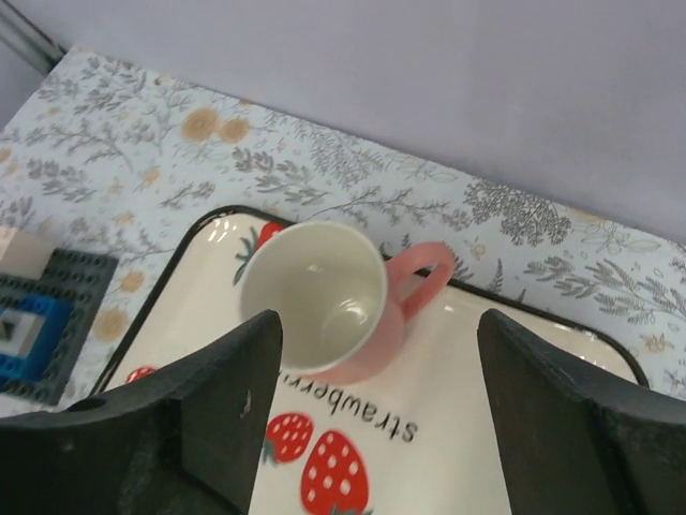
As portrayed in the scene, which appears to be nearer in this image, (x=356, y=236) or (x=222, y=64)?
(x=356, y=236)

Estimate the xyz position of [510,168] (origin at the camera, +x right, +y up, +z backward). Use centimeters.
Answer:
(12.3, 6.5, -33.1)

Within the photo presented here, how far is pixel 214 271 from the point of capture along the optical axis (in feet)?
1.268

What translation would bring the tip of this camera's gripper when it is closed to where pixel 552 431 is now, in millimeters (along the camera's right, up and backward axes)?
(27, -12, 67)

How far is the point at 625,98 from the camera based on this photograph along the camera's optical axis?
225mm

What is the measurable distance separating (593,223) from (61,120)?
1.756 feet

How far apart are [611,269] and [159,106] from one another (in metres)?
0.443

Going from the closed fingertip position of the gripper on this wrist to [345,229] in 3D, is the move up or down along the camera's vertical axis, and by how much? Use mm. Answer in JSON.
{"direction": "up", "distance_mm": 35}

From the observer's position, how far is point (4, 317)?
1.208 ft

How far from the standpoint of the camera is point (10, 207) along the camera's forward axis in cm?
49.0

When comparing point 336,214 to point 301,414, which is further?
point 336,214

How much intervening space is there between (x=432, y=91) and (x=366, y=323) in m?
0.162

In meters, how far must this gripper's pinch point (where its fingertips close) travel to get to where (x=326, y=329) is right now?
0.174

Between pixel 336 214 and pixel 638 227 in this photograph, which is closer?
pixel 638 227

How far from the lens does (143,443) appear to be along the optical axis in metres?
0.066

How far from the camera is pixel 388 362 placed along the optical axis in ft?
1.004

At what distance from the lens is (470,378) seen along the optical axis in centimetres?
29.7

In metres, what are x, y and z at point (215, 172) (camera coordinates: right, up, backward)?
(-0.114, 0.077, -0.432)

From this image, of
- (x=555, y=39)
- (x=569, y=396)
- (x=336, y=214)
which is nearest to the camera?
(x=569, y=396)

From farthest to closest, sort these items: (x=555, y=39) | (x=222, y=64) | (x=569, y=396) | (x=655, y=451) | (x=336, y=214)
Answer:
(x=222, y=64)
(x=336, y=214)
(x=555, y=39)
(x=569, y=396)
(x=655, y=451)

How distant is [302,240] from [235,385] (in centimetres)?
16.3

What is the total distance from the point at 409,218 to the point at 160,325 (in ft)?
0.706

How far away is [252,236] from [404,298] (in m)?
0.141

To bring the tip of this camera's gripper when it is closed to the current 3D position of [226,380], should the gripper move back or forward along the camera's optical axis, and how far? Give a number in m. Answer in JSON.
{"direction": "back", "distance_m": 0.049}

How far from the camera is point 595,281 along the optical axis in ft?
0.984

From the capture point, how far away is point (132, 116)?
0.493m

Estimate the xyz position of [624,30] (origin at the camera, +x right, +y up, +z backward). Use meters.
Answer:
(0.124, 0.100, -0.194)
